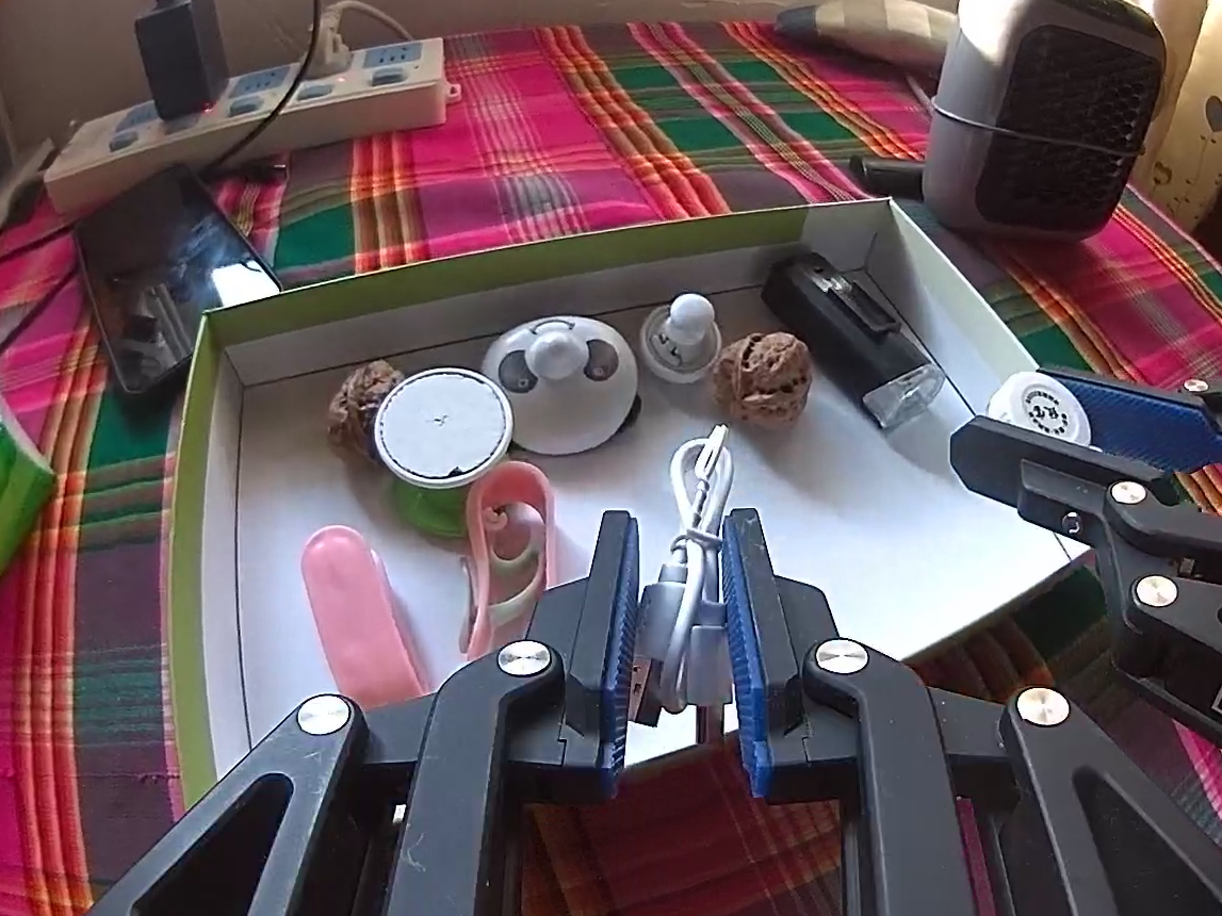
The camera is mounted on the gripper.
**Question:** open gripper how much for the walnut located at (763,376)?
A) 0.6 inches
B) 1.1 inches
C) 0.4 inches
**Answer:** B)

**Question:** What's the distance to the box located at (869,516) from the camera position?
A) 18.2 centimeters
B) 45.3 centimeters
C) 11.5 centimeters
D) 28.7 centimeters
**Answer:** A)

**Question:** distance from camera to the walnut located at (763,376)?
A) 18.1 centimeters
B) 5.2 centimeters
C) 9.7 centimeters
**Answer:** A)

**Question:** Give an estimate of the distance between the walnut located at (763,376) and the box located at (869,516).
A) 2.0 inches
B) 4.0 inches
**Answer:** A)

